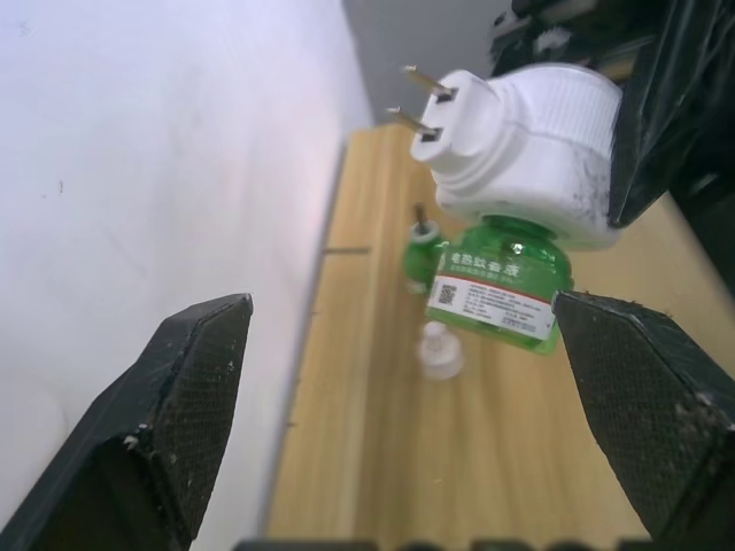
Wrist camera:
Operator: Depth of the labelled bottle at (500, 281) from the viewer? Measure in cm. Use a full sentence.
Robot: From the lens, the labelled bottle at (500, 281) is about 12.1 cm away.
Operator: Please tell me the depth of the spot at (93, 346) as seen from the camera. Measure in cm. Use a full sentence.
Robot: The spot at (93, 346) lies at roughly 17.9 cm from the camera.
Operator: Next, the distance between the labelled bottle at (500, 281) and the spot at (306, 290). Measure in cm. Use a full sentence.
Robot: The distance separating the labelled bottle at (500, 281) and the spot at (306, 290) is roughly 27.4 cm.
Operator: Tell me the distance from the viewpoint to the spot at (317, 443). Measure in cm. Use a full sentence.
Robot: From where the picture was taken, the spot at (317, 443) is about 28.8 cm away.
Operator: So how far away from us is the spot at (454, 412) in this picture? Measure in cm. Use a full sentence.
Robot: The z-distance from the camera to the spot at (454, 412) is 27.7 cm.
Operator: Estimate how far the spot at (93, 346) lies from the spot at (498, 404) in the physical scene. Measure in cm. Use a full sentence.
Robot: The spot at (93, 346) lies at a distance from the spot at (498, 404) of about 21.6 cm.
Operator: Can you tell how far the spot at (154, 57) is from the camera? Measure in cm. Use a full sentence.
Robot: The distance between the lens and the spot at (154, 57) is 23.7 cm.
